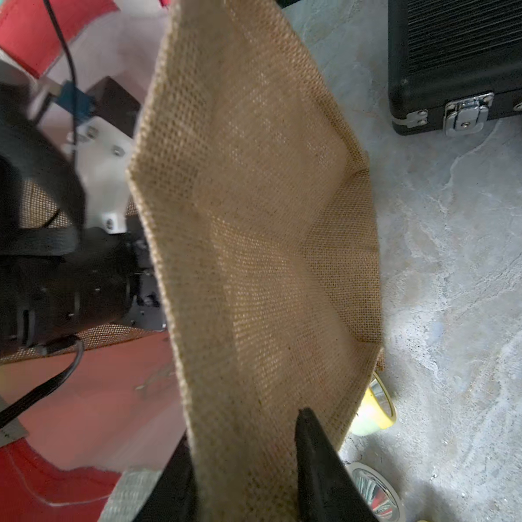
Q1. The black case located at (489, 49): lateral and vertical shift needed to align the TCP? [centimetres] Just the number. Use signs: + is right and down.
A1. 16.1, -11.7

Q2. Suppose you drive the end effector forward by 10 centimeters. Would you still come up short of the black case? True or false?
A2. true

